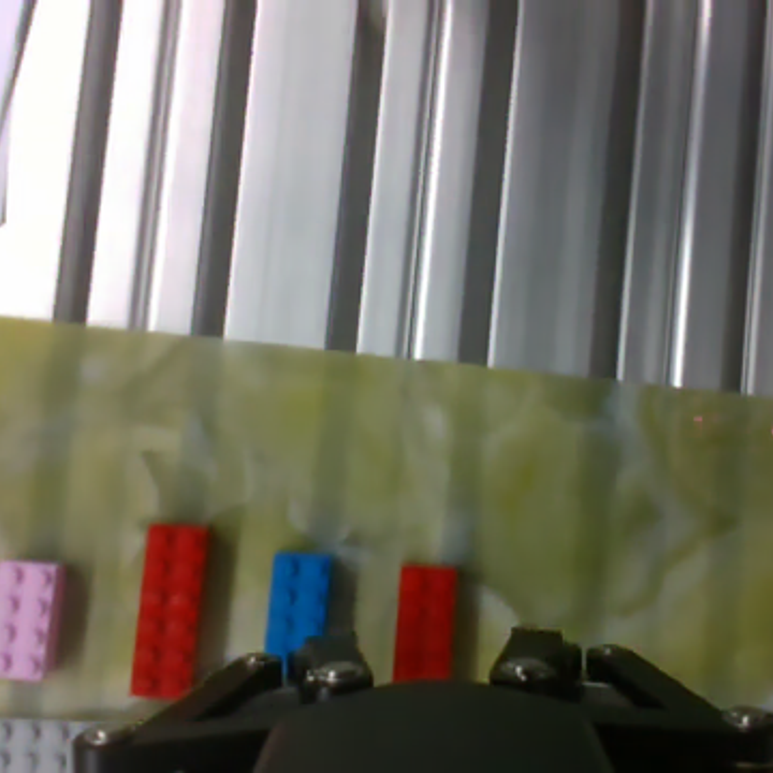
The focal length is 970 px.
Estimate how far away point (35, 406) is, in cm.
27.8
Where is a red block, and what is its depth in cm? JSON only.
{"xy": [174, 557], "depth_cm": 26.6}
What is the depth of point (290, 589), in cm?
26.9
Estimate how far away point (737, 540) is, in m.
0.284
